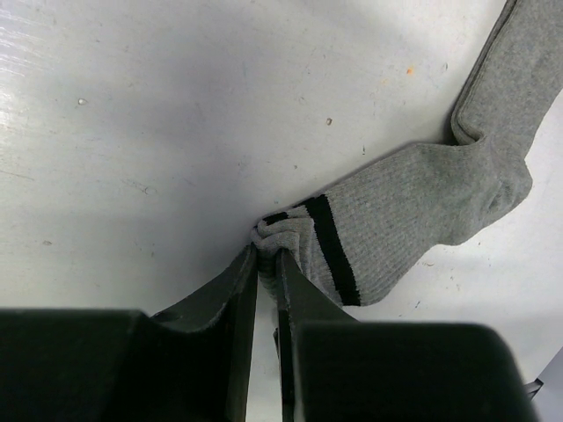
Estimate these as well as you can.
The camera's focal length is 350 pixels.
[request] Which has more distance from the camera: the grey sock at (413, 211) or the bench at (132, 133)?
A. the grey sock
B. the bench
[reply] A
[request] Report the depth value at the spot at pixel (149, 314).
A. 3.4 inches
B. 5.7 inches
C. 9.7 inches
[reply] B
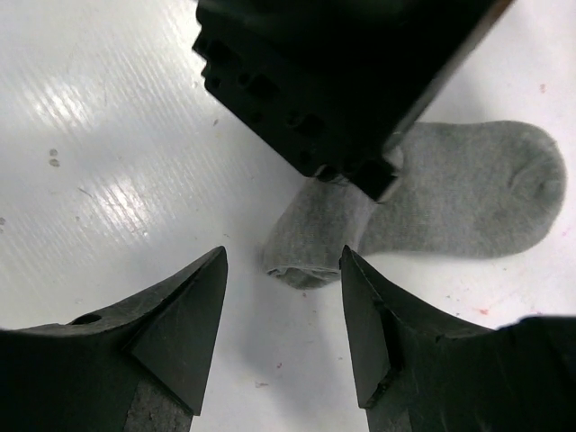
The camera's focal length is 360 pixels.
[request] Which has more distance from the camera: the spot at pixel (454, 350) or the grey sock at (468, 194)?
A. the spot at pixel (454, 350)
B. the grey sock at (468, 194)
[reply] B
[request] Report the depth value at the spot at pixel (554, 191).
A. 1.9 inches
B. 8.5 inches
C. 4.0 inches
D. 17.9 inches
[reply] B
